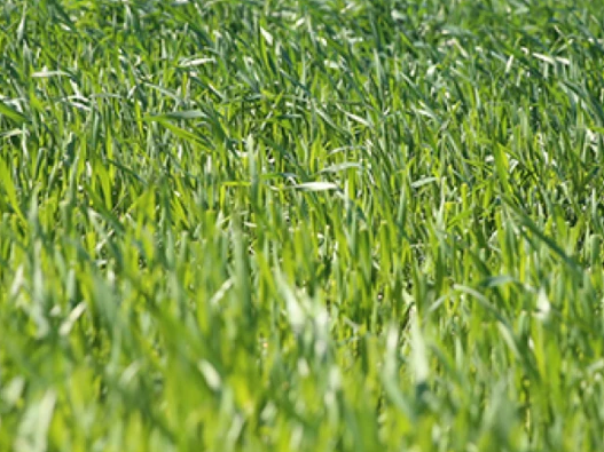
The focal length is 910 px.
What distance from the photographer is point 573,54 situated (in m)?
3.78

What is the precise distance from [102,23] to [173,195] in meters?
2.03

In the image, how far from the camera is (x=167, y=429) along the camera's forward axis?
120 cm

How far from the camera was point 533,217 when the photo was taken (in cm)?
224

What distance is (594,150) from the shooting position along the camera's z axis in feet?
9.25

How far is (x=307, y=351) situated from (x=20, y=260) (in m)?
0.67

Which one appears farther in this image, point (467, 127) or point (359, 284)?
point (467, 127)

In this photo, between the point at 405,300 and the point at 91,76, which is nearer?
the point at 405,300

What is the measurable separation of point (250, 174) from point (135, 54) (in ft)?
4.88

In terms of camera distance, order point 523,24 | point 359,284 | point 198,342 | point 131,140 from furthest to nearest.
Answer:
point 523,24
point 131,140
point 359,284
point 198,342

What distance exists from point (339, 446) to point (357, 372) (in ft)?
0.70

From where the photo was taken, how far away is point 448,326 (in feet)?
5.50

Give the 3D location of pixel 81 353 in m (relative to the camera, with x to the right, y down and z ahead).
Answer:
(-0.34, 0.20, 1.44)

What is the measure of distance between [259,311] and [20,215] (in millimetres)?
663

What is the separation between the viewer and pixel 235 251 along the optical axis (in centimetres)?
152

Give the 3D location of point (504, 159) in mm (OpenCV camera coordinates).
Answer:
(533, -175, 2351)

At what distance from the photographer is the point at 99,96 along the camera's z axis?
2858mm

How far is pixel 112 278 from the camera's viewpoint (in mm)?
1729

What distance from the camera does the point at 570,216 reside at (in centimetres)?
239

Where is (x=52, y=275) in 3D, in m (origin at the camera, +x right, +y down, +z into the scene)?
(-0.43, 0.08, 1.62)

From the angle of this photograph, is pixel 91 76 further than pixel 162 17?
No

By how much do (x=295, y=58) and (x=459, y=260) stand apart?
1789 millimetres

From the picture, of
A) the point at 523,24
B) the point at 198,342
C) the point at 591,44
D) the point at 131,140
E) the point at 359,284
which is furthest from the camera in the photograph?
the point at 523,24
